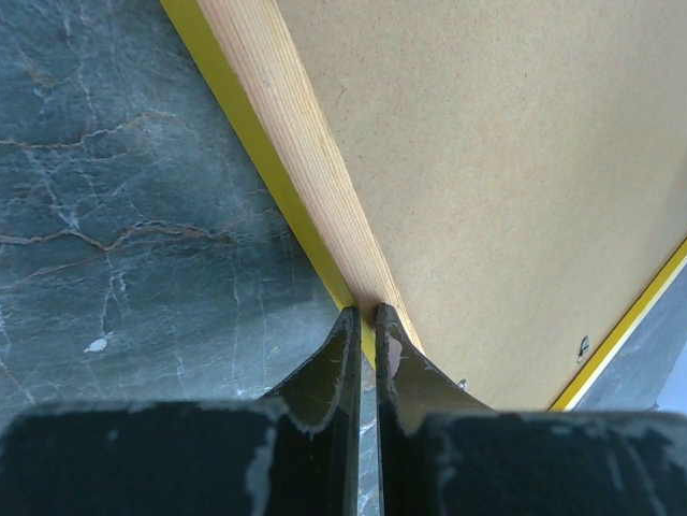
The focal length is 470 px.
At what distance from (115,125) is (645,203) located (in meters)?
0.312

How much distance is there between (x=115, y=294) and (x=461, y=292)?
135 millimetres

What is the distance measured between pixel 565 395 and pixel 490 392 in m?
0.113

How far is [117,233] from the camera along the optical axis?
11.0 centimetres

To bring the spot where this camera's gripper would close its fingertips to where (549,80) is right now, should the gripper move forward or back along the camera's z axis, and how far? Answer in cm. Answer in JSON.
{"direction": "forward", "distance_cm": 2.8}

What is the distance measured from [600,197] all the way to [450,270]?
0.395 feet

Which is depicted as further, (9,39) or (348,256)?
(348,256)

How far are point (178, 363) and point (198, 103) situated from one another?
0.231 feet

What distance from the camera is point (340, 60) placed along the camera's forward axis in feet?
0.398

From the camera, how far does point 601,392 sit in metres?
0.423

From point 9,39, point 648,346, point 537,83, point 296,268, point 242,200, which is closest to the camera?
point 9,39

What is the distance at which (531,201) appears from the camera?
20.5 cm

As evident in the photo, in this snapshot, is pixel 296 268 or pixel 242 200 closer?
pixel 242 200

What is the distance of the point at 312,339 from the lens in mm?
161

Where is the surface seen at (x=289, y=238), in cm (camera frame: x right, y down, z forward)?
(-1.6, -0.6, 13.9)

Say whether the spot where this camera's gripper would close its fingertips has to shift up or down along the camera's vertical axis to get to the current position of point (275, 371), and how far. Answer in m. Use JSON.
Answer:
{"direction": "down", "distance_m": 0.019}

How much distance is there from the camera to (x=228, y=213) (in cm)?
12.4

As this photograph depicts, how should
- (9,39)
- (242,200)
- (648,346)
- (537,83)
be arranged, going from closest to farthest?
(9,39) → (242,200) → (537,83) → (648,346)

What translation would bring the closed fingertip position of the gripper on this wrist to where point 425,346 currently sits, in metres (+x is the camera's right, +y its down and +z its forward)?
(0.028, 0.019, 0.048)

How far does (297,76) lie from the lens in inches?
4.29

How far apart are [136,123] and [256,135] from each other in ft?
0.085

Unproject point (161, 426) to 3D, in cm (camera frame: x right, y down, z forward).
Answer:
(-1.3, 1.2, 3.4)

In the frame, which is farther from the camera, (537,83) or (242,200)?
(537,83)

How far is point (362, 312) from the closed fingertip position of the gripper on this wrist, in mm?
5

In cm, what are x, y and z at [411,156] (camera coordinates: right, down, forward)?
(2.2, -3.3, 15.0)

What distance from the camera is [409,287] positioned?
0.175m

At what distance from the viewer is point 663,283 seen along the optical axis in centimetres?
36.6
